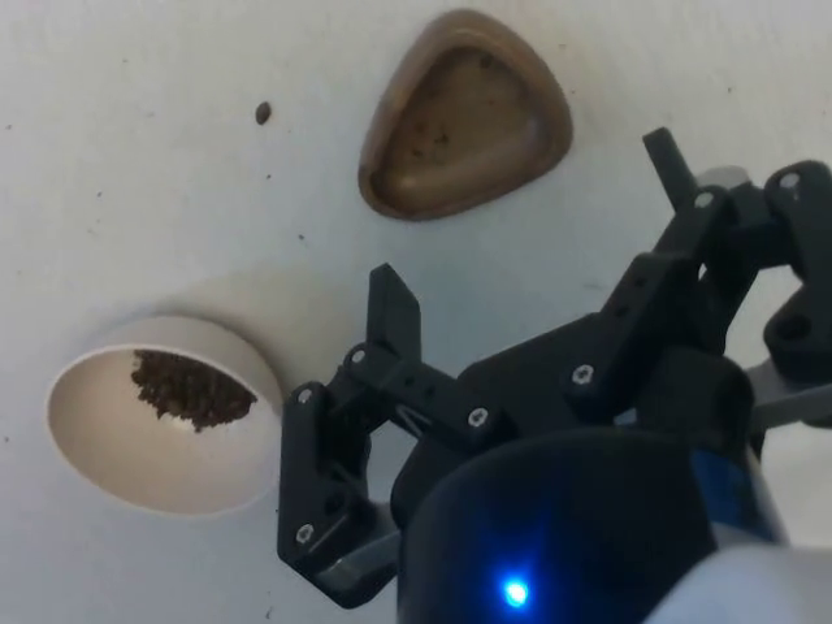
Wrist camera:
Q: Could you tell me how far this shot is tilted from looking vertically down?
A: 36°
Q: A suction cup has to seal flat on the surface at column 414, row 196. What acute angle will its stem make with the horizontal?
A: 71°
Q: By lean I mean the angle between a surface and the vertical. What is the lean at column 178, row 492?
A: 18°
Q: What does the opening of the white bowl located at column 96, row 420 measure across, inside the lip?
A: 0.11m
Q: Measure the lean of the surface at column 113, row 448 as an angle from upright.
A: 17°
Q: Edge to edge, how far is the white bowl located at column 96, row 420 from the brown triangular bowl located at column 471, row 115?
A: 0.09m
